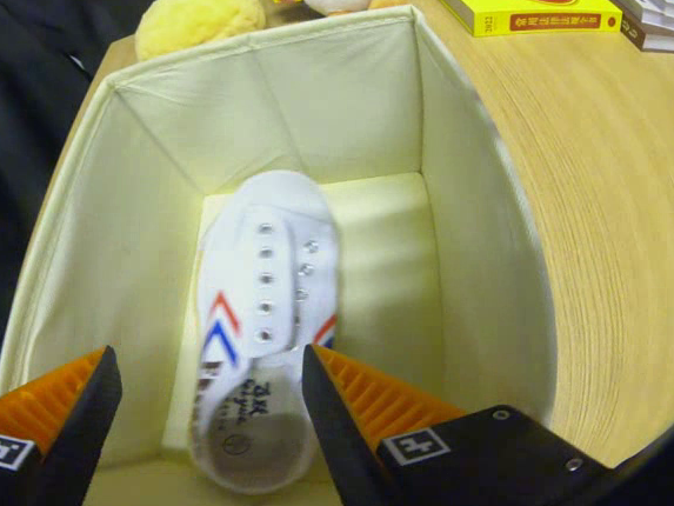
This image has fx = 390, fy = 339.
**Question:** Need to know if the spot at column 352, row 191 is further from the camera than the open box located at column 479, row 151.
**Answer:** Yep

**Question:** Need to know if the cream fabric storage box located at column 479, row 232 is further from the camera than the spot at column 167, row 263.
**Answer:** Nope

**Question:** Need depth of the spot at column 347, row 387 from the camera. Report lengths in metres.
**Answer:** Roughly 0.121 metres

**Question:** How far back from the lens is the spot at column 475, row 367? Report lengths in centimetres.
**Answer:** Roughly 17.4 centimetres

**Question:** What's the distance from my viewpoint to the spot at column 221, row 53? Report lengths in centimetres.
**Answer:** Roughly 17.4 centimetres

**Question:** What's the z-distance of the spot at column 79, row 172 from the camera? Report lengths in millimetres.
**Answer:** Roughly 165 millimetres

